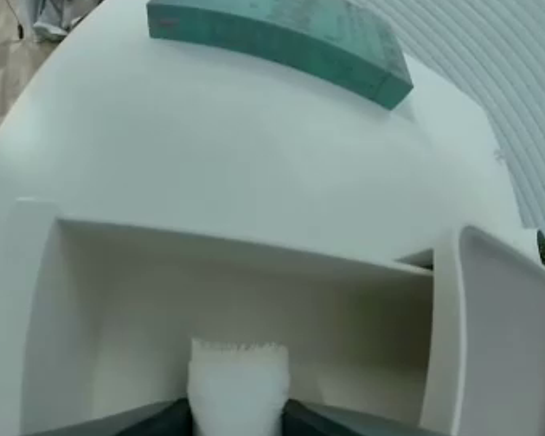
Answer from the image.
Tell me the distance from the viewpoint to the point at (103, 137).
5.6 inches
need distance the point at (135, 76) to the point at (377, 170)
8.2 inches
Tell me how far into the scene the point at (454, 302) sits, measured from the camera.
2.8 inches
Do you think the point at (249, 218) or the point at (364, 222) is closer to the camera?
the point at (249, 218)
I'd like the distance from the camera to the point at (135, 76).
6.9 inches
What's the distance to the point at (113, 149) from the camera position?
5.5 inches
Report the depth value at the point at (377, 170).
8.0 inches
Not the pixel distance, the real one: how far is the point at (249, 218) from the point at (454, 302)?
4.3 inches
